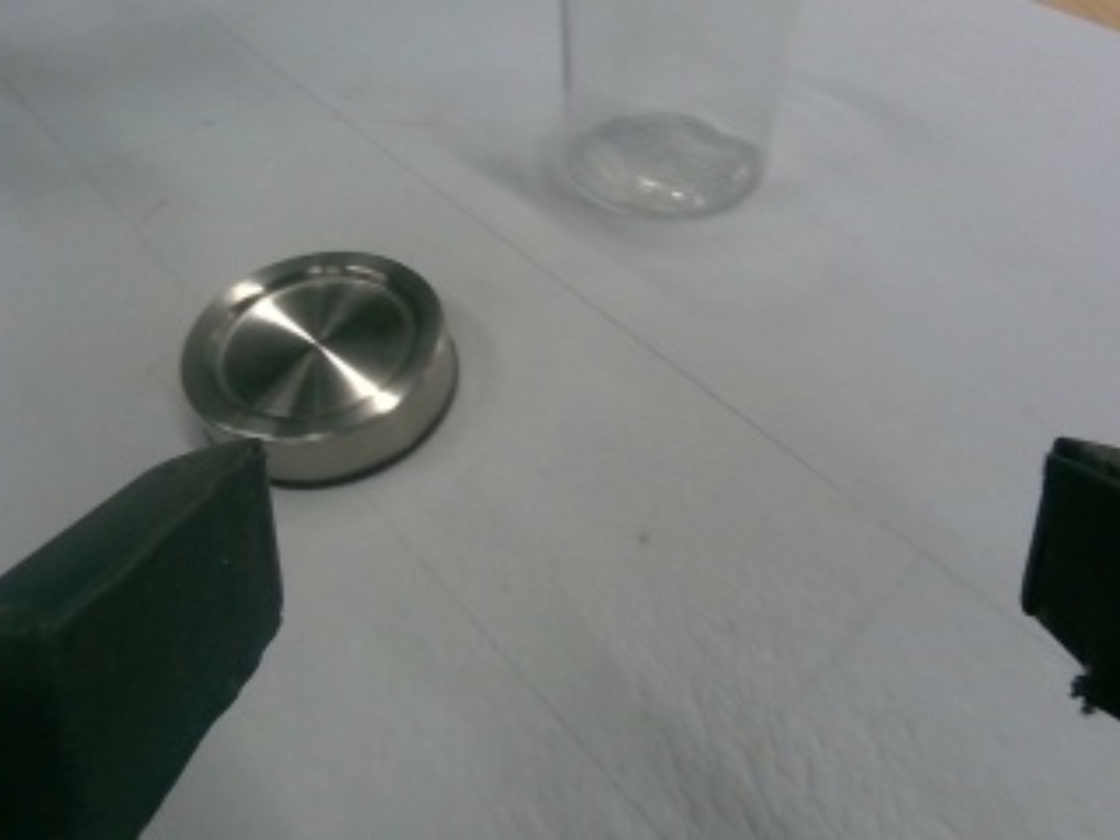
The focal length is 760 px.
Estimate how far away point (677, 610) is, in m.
0.178
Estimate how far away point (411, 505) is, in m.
0.196
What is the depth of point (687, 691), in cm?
16.7
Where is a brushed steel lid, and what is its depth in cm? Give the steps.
Location: (320, 355)
Endpoints: (198, 409), (444, 327)
Apparent size = sqrt((444 - 198)^2 + (409 - 327)^2) = 259 px
True size: about 6.6 cm
Distance = focal length * true size / apparent size = 760 * 6.6 / 259 = 19.4 cm
